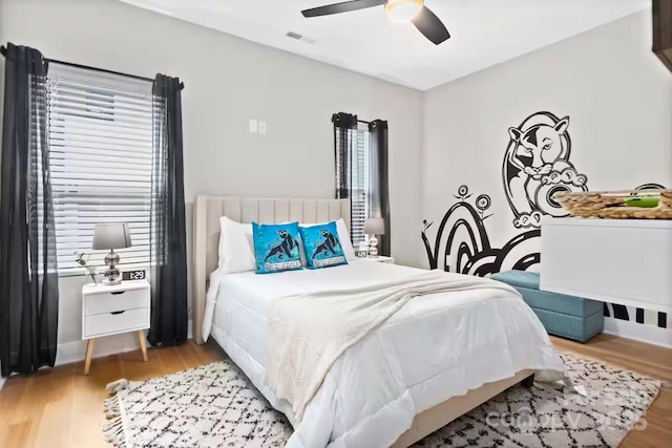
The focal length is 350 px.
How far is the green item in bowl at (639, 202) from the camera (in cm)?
105.2
